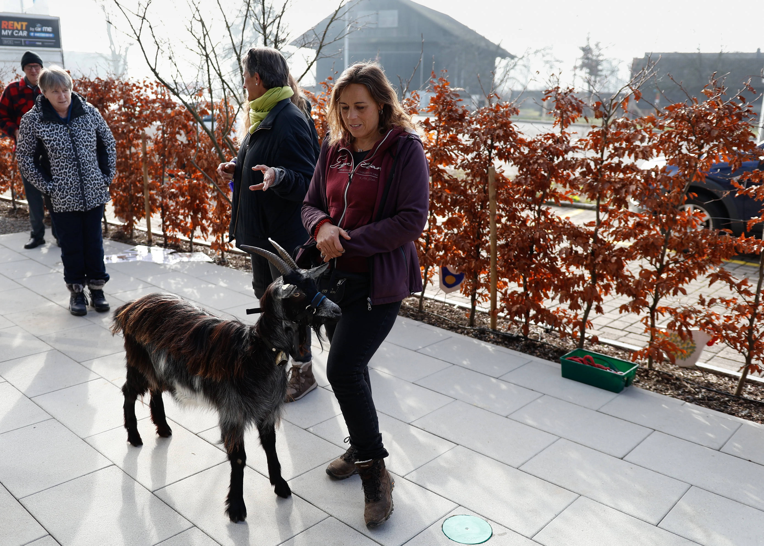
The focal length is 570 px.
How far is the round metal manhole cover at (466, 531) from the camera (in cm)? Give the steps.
Edge pixels: (442, 529), (492, 529)
Real size ~ 22.2 cm
Apparent size = 492 - 442 = 50 px
Depth = focal length * real size / apparent size = 570 * 22.2 / 50 = 253.1 cm
